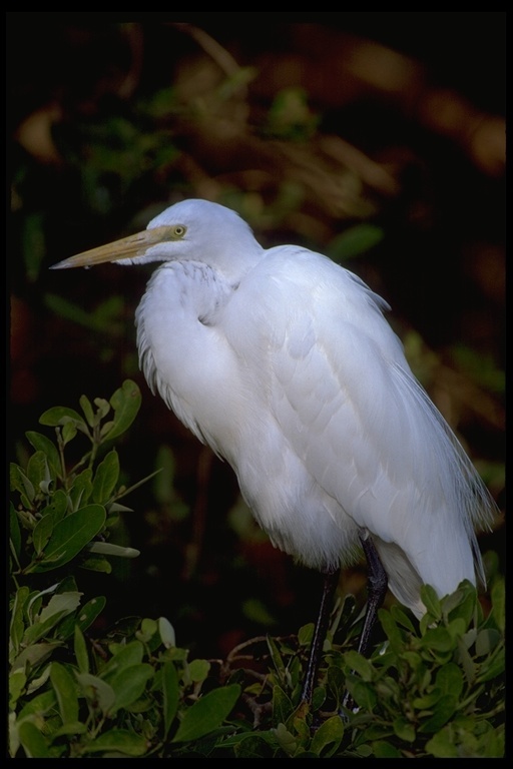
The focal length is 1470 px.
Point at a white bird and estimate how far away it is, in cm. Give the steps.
Position in the image: (307, 404)
Endpoints: (154, 219), (451, 592)
Size in the image = sqrt((451 - 154)^2 + (592 - 219)^2) = 477 px
True size ≈ 43.0 cm
Depth = focal length * true size / size in the image = 1470 * 43.0 / 477 = 132.5 cm
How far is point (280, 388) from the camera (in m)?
1.311
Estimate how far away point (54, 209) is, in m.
1.621
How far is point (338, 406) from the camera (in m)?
1.298
